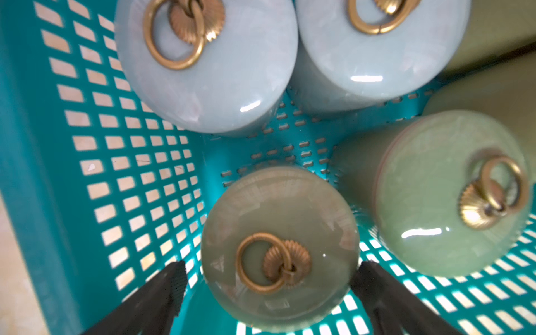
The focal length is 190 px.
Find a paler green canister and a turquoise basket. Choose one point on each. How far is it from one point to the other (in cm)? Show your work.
Paler green canister: at (432, 173), depth ≈ 8.5 cm
Turquoise basket: at (114, 183), depth ≈ 9.5 cm
Gap across the image ≈ 15.3 cm
Depth gap = 9.5 - 8.5 = 1.0 cm
Total distance = √(gap across the image² + depth gap²) = √(15.3² + 1.0²) = 15.3 cm
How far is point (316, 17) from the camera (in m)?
0.082
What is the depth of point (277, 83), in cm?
8.4
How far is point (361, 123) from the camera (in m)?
0.172
